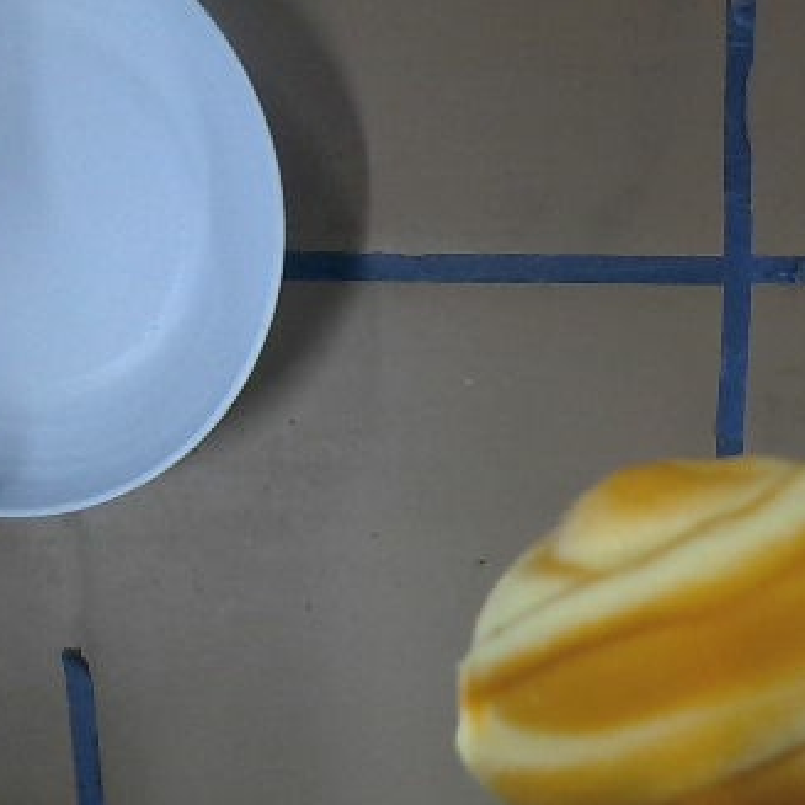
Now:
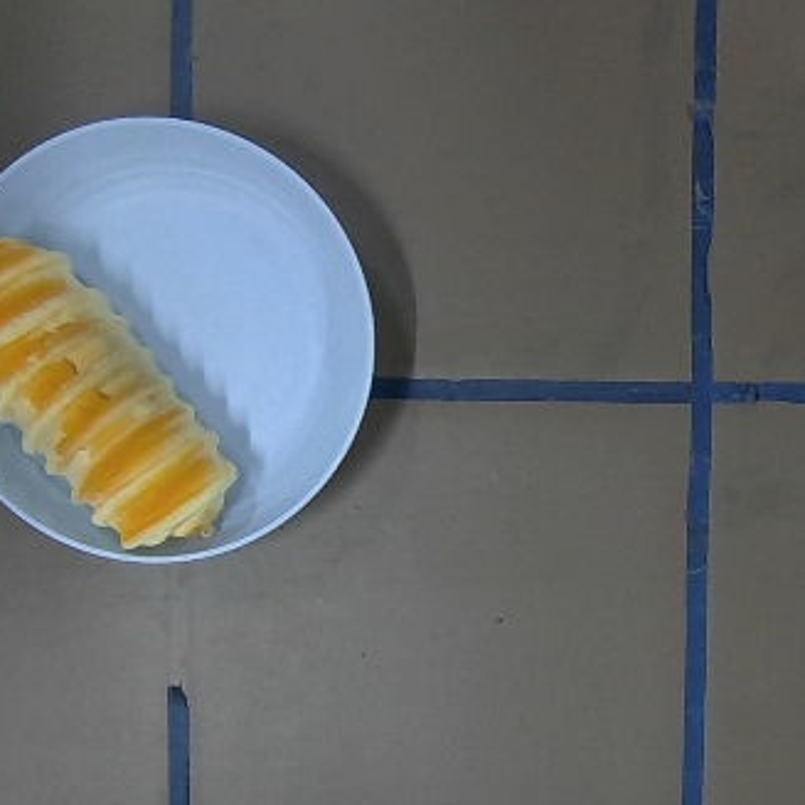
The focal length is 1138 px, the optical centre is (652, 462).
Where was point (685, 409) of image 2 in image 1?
[716, 292]
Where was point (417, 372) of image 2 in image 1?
[363, 245]
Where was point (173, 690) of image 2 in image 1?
[70, 654]
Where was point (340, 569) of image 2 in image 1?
[273, 502]
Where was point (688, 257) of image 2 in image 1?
[719, 87]
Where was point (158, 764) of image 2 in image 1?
[59, 742]
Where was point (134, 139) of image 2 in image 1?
out of view
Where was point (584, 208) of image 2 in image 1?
[579, 17]
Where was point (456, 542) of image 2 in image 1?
[421, 467]
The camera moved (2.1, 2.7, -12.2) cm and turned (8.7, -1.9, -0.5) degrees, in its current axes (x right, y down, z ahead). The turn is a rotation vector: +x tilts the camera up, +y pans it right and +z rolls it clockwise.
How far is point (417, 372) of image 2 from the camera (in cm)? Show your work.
Match in image 1: (363, 245)
Lens distortion: small
Corrected for the turn = (363, 245) rotated by (-8.7, 1.9, 0.5) degrees = (409, 419)
Shift in y = 419 − 372 = 47 px
Pixels from centre = 419 − 462 = -43 px
Depth = (focal length × move down − pixels from centre × move ahead) / shift = (1138 × 2.7 − (-43) × (-12.2)) / 47 = (3072.6 − 524.6) / 47 = 2548 / 47 = 54.2 cm
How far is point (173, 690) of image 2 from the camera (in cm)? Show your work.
Match in image 1: (70, 654)
Lens distortion: small
Corrected for the turn = (70, 654) rotated by (-8.7, 1.9, 0.5) degrees = (94, 828)
Shift in y = 828 − 690 = 138 px
Pixels from centre = 828 − 462 = 366 px
Depth = (focal length × move down − pixels from centre × move ahead) / shift = (1138 × 2.7 − 366 × (-12.2)) / 138 = (3072.6 − (-4465.2)) / 138 = 7537.8 / 138 = 54.6 cm
